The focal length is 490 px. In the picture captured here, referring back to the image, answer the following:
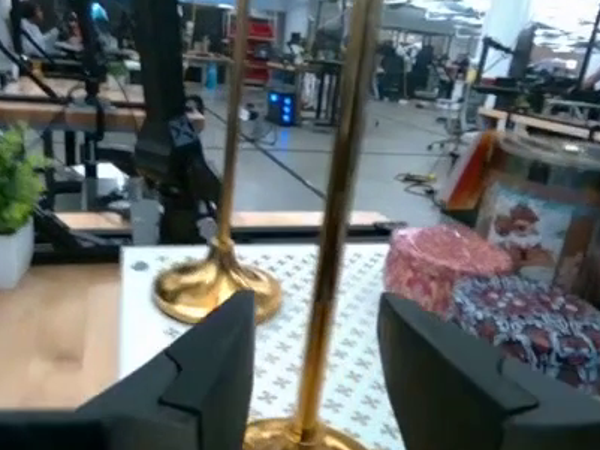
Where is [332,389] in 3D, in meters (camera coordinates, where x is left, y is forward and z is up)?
(-0.013, 0.189, -0.064)

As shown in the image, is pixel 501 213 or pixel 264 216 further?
pixel 264 216

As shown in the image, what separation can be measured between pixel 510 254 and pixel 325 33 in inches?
230.71

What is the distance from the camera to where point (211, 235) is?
64.7cm

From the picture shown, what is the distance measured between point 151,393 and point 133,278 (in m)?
0.210

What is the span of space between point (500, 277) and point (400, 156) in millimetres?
5360

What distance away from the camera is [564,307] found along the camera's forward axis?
199 millimetres

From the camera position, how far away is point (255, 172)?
4.235 meters

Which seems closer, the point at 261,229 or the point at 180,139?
the point at 180,139

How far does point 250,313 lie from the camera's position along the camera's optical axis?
0.306 ft

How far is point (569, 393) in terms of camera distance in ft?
0.212

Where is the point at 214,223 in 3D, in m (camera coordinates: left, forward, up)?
(0.116, 0.656, 0.002)

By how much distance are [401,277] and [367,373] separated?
0.061 m

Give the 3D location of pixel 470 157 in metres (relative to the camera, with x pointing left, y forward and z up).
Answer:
(-0.100, 0.291, 0.040)

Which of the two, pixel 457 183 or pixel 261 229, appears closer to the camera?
pixel 457 183

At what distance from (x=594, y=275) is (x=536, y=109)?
409.0 cm

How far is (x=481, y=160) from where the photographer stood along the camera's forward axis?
0.288 metres

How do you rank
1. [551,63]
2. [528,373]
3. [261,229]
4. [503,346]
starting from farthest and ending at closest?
[551,63]
[261,229]
[503,346]
[528,373]

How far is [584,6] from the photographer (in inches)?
149.44

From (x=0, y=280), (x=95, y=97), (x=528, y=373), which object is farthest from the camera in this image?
(x=95, y=97)

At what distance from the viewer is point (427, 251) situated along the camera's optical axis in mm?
247

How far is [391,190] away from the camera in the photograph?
4.202 metres

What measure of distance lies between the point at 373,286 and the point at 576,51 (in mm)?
4402
